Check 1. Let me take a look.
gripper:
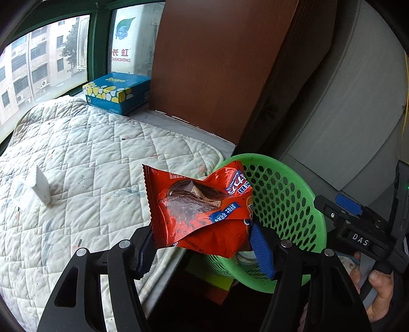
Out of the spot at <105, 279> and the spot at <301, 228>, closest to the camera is the spot at <105, 279>.
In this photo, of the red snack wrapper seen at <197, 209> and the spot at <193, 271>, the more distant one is the spot at <193, 271>.
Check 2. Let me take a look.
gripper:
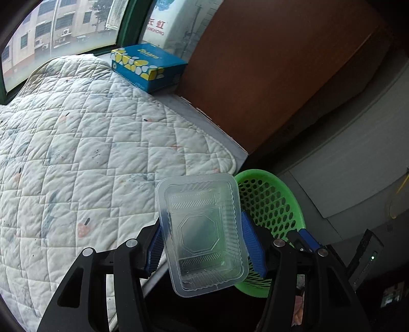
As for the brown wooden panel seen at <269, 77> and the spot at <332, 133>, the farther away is the spot at <332, 133>.
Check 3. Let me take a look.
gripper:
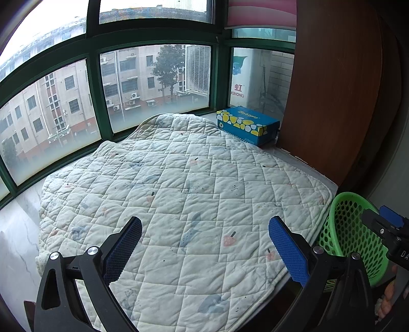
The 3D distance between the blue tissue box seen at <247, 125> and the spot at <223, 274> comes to 0.481 metres.
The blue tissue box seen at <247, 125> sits 0.538 metres from the camera.
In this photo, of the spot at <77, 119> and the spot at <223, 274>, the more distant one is the spot at <77, 119>.
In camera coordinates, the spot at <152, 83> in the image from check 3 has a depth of 0.610 metres.
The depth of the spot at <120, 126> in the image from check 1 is 0.367 metres.
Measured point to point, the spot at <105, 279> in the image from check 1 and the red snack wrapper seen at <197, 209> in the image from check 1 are 0.201 metres apart.
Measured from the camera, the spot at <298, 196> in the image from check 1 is 0.324 metres away.
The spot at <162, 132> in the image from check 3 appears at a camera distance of 0.630 metres.
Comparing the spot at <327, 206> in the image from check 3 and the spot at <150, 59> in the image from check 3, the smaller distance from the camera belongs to the spot at <327, 206> in the image from check 3.
